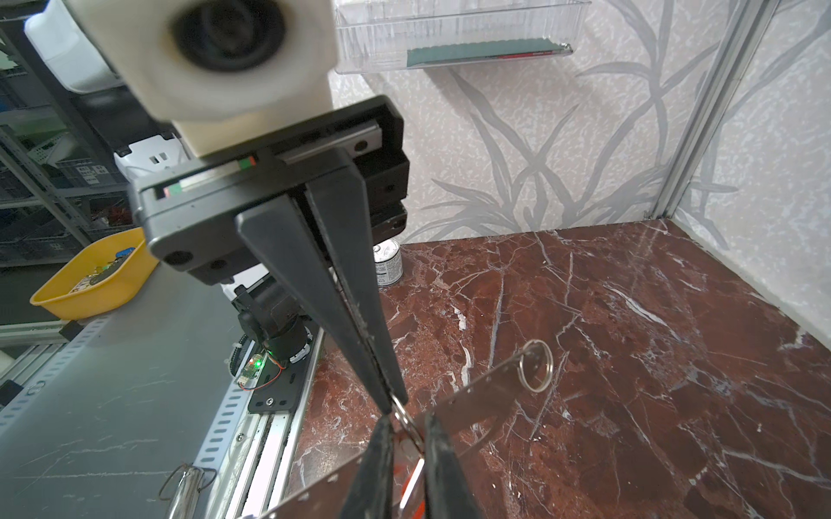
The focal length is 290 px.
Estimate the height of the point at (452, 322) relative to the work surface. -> Its height is 0.000 metres.
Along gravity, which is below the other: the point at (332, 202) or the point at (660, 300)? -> It's the point at (660, 300).
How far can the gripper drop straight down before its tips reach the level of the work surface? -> I'd estimate 0.294 metres.
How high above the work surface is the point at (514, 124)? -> Its height is 0.197 metres.
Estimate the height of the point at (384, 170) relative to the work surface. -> Its height is 0.340 metres.
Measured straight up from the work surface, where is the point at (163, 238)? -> Its height is 0.349 metres.
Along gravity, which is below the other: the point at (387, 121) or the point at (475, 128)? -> It's the point at (475, 128).
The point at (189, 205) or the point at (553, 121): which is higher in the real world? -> The point at (189, 205) is higher.
